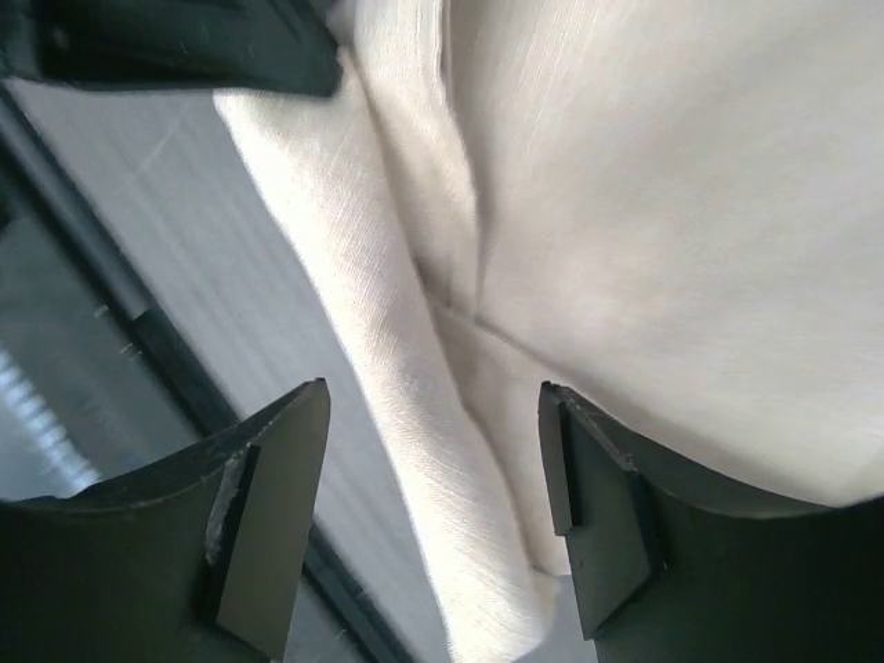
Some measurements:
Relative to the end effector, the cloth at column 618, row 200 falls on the right.
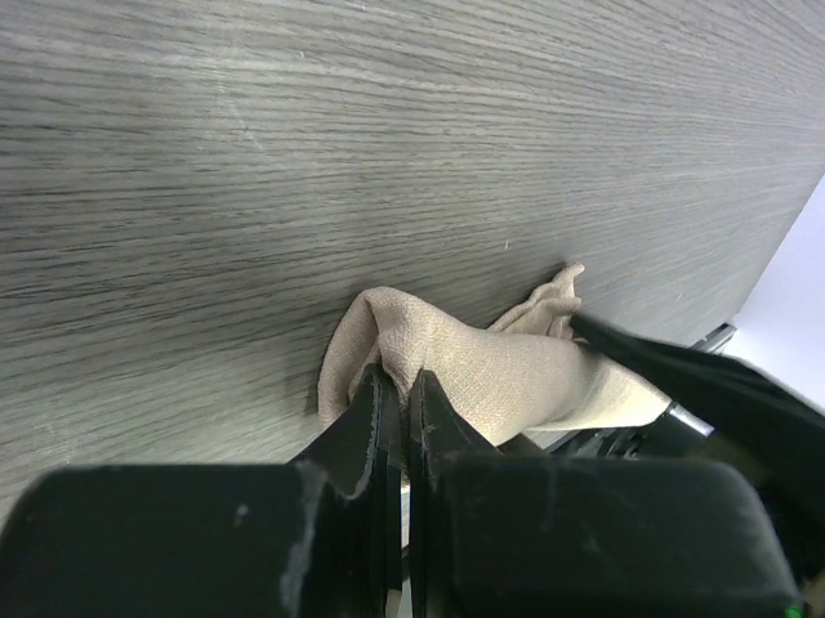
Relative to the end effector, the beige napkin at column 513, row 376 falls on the right.
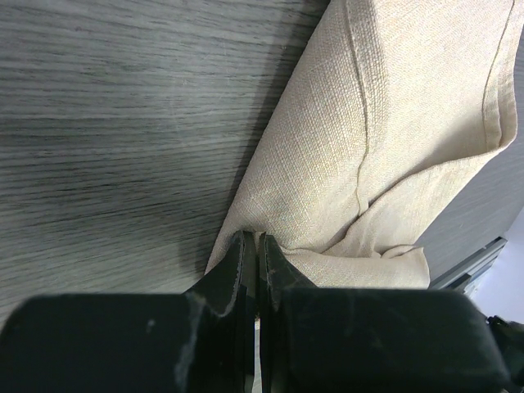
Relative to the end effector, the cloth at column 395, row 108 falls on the right.
